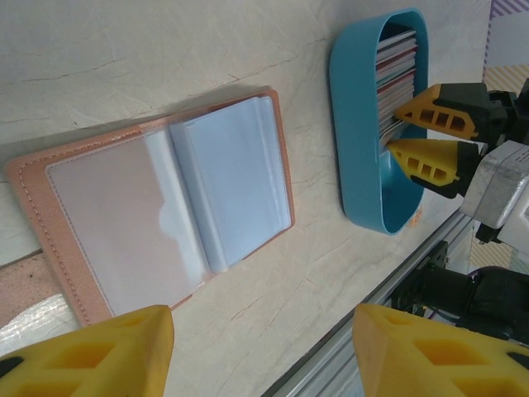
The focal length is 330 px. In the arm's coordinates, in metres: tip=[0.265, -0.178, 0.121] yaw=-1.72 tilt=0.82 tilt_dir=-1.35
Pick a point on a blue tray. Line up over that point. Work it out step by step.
Blue tray: pixel (390, 207)
Where the gripper would land: (119, 243)
Error right in the picture ≈ 0.267 m
Error up in the picture ≈ -0.019 m, ignoring height (the point only appears above the landing spot because of the viewpoint)
Picture right, in the arm's axes = (cos(yaw), sin(yaw)) = (cos(-1.72), sin(-1.72)) = (-0.149, -0.989)
Picture up, in the arm's axes = (-sin(yaw), cos(yaw)) = (0.989, -0.149)
Move = error right × picture right + error up × picture up = 0.267 × (-0.149, -0.989) + (-0.019) × (0.989, -0.149) = (-0.059, -0.261) m
Target = tip + move = (0.265, -0.178) + (-0.059, -0.261) = (0.206, -0.439) m
Distance to move = √((-0.059)² + (-0.261)²) = 0.268 m
Lined up before moving (within 0.02 m)? 0.268 ≥ 0.02, so no
